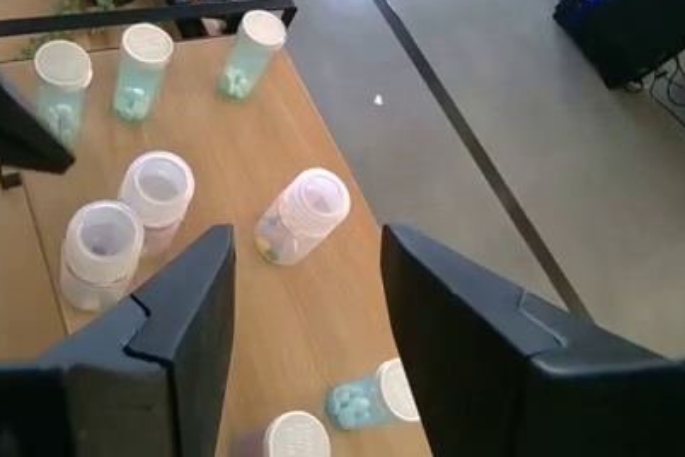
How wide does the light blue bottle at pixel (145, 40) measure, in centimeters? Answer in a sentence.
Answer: The real-world width of the light blue bottle at pixel (145, 40) is close to 2.4 cm.
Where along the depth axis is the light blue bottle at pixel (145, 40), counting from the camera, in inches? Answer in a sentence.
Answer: The light blue bottle at pixel (145, 40) is at a depth of 11.4 in.
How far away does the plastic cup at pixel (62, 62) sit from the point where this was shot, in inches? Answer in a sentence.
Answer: The plastic cup at pixel (62, 62) sits 10.4 in from the camera.
